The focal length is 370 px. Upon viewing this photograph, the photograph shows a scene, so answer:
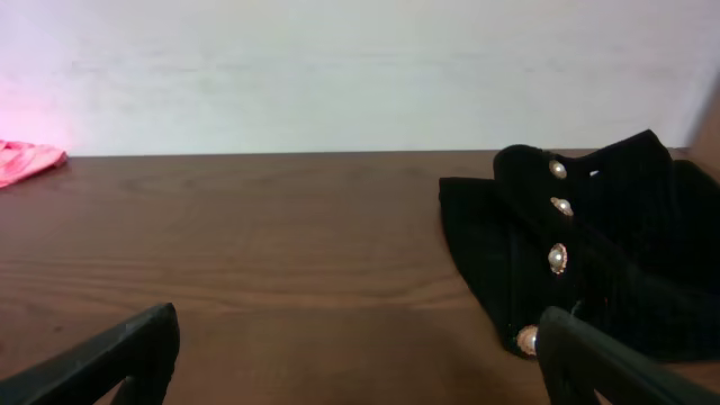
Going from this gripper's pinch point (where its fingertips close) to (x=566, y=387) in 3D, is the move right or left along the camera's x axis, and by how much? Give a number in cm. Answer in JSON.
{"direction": "right", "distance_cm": 4.8}

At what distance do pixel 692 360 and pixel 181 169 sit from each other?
24.61 inches

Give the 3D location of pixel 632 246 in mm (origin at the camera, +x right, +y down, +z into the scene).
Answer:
(230, 38, 301)

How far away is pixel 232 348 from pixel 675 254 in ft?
1.19

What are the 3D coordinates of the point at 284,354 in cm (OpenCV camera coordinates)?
(-5.6, 11.9, 28.2)

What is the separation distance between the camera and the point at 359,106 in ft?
1.92

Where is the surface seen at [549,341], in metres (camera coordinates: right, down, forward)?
(0.048, 0.035, 0.089)

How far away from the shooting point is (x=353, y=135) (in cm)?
60.9

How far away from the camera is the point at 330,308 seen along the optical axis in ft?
1.06

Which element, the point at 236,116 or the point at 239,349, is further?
the point at 236,116

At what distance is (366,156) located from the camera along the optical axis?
604 millimetres

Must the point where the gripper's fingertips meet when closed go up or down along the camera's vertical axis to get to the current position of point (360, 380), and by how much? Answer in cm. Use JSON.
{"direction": "down", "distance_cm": 9.5}

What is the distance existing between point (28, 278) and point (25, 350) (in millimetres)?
104

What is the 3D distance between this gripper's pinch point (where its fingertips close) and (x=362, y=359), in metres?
0.20

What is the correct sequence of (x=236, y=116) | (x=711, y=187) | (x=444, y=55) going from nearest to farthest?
(x=711, y=187) → (x=444, y=55) → (x=236, y=116)

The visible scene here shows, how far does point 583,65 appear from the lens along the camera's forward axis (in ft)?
1.82

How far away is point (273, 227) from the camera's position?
1.417 ft

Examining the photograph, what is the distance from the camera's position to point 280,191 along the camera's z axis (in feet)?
1.66

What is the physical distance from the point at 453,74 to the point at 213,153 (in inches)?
16.36

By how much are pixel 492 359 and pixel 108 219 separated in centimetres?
45.8

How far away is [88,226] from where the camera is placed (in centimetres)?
43.6

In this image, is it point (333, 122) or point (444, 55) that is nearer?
point (444, 55)

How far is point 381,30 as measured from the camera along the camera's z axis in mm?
529

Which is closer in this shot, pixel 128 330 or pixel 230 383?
pixel 128 330

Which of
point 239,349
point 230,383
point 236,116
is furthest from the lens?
point 236,116

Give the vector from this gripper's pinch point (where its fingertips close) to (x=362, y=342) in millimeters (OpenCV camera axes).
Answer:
(5, 79, 197)

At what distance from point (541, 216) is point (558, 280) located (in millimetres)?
73
